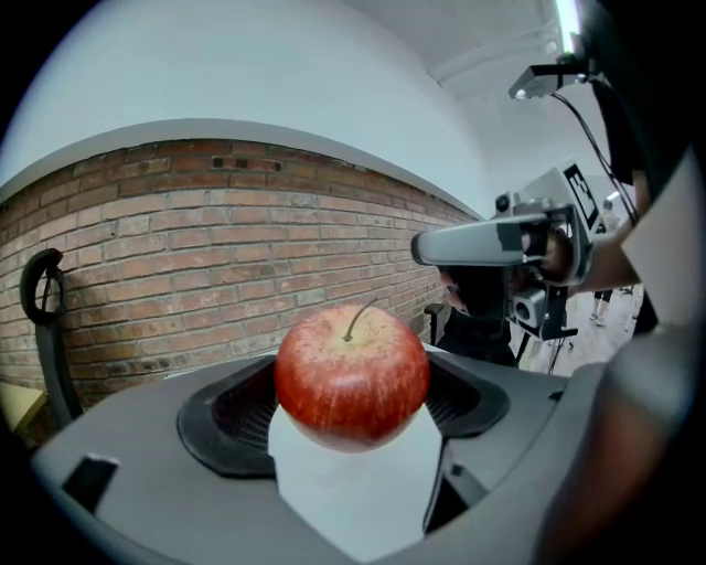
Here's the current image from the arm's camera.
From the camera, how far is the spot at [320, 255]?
59.0 centimeters or so.
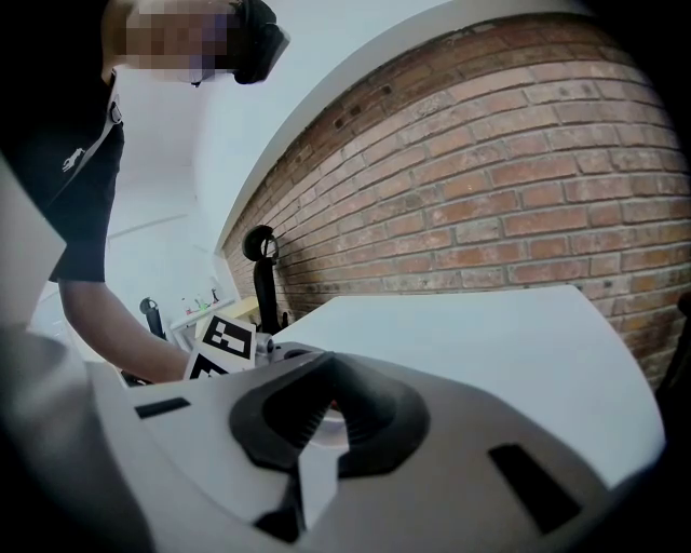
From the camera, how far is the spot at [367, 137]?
39.8 centimeters or so.
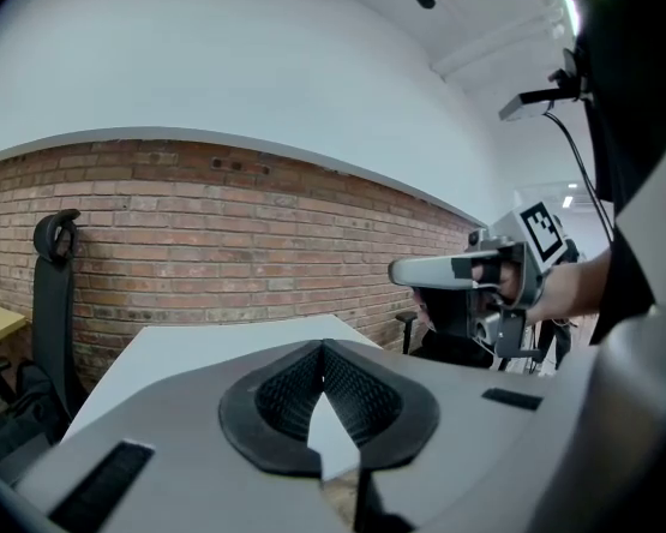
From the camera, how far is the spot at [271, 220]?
66.7 centimeters or so.
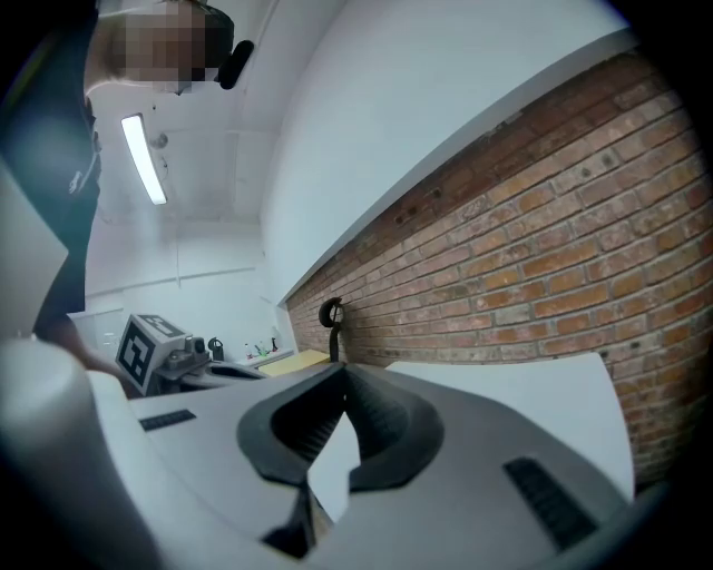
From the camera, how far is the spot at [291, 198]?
122.0 centimeters or so.
